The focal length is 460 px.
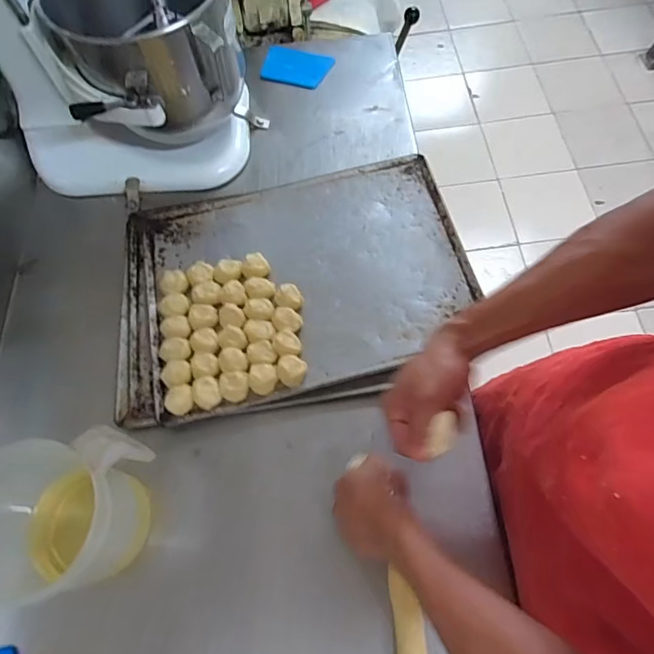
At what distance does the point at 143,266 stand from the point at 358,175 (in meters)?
0.354

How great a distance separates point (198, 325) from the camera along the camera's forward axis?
2.028 ft

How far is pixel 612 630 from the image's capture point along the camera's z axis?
0.333 metres

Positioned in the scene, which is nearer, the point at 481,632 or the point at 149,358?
the point at 481,632

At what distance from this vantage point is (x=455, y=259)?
638 mm

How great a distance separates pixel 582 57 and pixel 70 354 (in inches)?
90.86

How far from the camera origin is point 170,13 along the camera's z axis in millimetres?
682

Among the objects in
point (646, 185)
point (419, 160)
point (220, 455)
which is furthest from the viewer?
point (646, 185)

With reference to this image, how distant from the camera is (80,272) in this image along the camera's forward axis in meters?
0.722

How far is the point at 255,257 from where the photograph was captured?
2.121ft

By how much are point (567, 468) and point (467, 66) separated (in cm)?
209.1

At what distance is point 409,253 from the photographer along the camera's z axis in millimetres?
653

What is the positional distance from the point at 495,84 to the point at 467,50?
23.5 cm

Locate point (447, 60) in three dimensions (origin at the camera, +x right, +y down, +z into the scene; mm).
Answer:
(532, -1173, 1997)

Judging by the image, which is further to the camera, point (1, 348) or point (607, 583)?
point (1, 348)

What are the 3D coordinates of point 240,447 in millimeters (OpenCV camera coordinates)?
(-110, 154, 583)

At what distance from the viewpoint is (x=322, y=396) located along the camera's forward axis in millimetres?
584

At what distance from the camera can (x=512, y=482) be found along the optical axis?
1.569ft

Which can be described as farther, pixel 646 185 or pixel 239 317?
pixel 646 185

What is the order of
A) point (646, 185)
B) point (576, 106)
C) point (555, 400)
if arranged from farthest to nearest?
point (576, 106) > point (646, 185) > point (555, 400)

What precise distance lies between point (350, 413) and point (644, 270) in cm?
35.4

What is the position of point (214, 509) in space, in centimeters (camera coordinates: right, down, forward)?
(-13.9, 22.6, 56.5)

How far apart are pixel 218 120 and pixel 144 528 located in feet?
2.006
